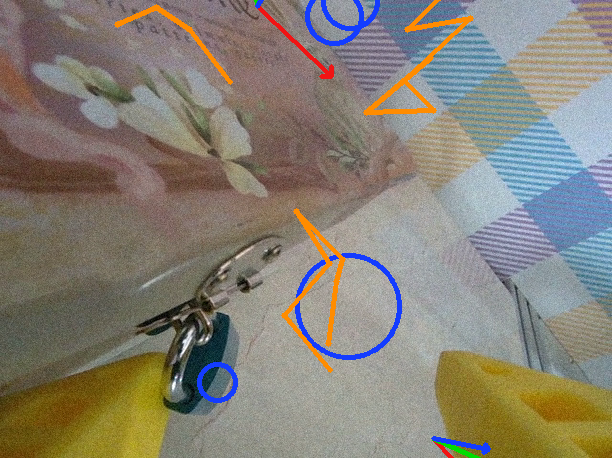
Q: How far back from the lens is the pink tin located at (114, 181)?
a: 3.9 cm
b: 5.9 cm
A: b
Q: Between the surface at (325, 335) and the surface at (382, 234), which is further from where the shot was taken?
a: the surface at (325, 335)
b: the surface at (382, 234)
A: b
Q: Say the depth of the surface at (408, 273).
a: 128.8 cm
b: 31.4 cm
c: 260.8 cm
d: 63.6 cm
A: b
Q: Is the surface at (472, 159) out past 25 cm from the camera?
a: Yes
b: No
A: a
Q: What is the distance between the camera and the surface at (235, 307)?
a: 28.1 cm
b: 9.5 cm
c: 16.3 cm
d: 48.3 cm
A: c
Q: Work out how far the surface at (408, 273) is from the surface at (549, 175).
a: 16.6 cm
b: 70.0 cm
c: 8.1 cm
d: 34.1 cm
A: d
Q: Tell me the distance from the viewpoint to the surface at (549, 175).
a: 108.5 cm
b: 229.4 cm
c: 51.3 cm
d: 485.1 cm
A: c
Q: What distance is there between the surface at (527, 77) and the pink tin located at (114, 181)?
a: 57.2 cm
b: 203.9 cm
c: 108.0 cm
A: a
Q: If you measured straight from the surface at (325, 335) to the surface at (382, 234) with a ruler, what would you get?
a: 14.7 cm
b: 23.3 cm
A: a
